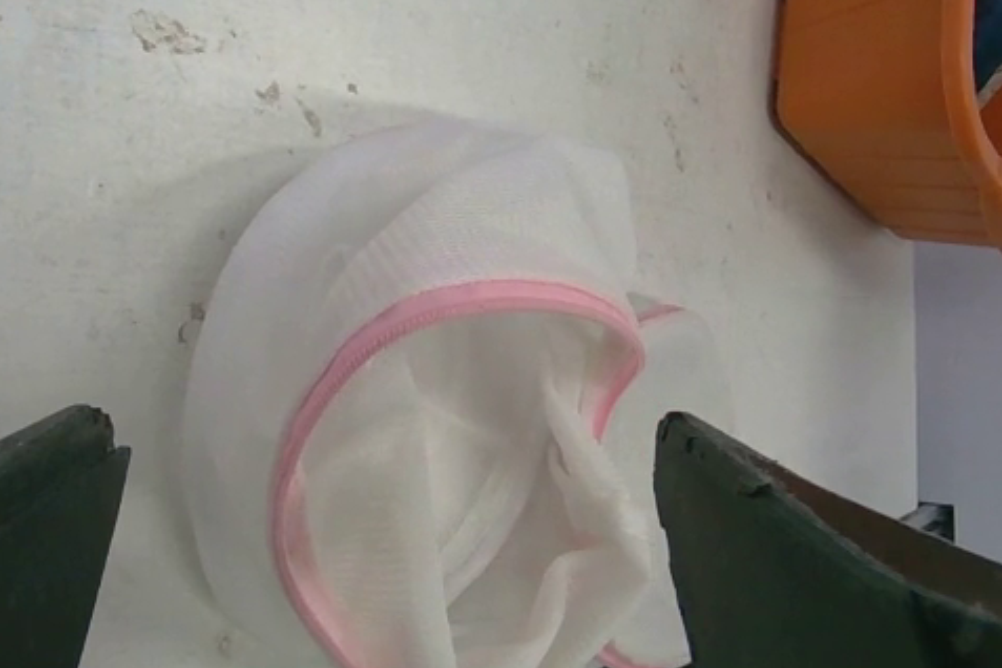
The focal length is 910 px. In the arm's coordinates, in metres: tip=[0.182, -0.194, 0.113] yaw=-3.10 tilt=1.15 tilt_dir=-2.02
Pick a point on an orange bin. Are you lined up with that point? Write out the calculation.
Orange bin: pixel (958, 171)
Where the gripper would land if lowered vertically: (319, 423)
Gap right in the picture ≈ 0.428 m
Gap up in the picture ≈ 0.114 m
Picture right, in the arm's axes = (cos(yaw), sin(yaw)) = (cos(-3.10), sin(-3.10)) = (-0.999, -0.042)
Picture up, in the arm's axes = (-sin(yaw), cos(yaw)) = (0.042, -0.999)
Move = gap right × picture right + gap up × picture up = 0.428 × (-0.999, -0.042) + 0.114 × (0.042, -0.999) = (-0.423, -0.132) m
Target = tip + move = (0.182, -0.194) + (-0.423, -0.132) = (-0.241, -0.326) m
Distance to move = √((-0.423)² + (-0.132)²) = 0.443 m
Lined up (within 0.02 m)? 0.443 ≥ 0.02, so no
